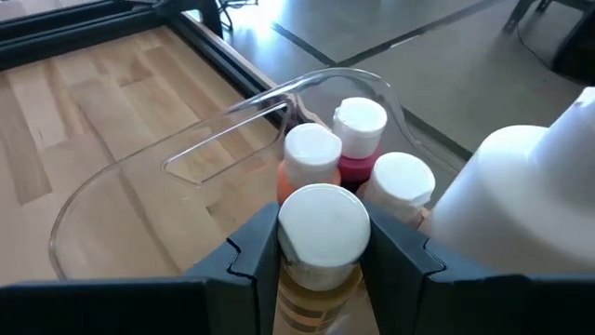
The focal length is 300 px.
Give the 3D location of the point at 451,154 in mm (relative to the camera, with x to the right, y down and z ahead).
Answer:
(726, -52, 1397)

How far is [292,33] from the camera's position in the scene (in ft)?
6.573

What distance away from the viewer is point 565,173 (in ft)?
0.245

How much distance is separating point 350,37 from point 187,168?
1.998 meters

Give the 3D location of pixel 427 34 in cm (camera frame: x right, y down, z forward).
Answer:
(91.6, -90.8, 208.0)

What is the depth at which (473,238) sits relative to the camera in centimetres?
9.8

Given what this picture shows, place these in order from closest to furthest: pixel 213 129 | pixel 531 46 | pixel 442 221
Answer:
pixel 442 221 < pixel 213 129 < pixel 531 46

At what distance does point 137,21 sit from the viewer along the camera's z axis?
0.384 m

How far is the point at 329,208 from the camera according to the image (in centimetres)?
8.9

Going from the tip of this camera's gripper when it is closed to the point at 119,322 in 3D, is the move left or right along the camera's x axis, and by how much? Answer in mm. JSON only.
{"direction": "left", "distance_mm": 31}

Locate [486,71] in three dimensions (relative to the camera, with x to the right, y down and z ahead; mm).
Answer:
(1179, -580, 1837)

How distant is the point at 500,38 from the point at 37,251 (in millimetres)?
2666

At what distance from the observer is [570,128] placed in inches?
2.85

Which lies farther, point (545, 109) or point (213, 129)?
point (545, 109)

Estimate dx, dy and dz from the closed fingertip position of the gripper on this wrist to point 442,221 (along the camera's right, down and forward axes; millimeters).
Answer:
(44, 2, 2)

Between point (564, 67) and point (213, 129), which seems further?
point (564, 67)

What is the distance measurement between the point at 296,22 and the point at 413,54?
0.821m

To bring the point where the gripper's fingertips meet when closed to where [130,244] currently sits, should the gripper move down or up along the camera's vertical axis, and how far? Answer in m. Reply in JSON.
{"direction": "down", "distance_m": 0.037}

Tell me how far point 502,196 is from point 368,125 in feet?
0.246

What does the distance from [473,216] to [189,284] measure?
9.1 centimetres

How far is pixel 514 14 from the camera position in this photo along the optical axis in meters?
2.135

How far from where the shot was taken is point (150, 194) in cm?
23.7

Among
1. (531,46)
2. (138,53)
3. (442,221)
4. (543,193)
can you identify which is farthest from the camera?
(531,46)

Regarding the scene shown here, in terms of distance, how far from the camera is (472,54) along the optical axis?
1.951 m

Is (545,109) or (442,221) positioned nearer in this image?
(442,221)

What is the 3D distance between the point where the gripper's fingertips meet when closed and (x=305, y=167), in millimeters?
34

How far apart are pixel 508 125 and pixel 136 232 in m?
1.815
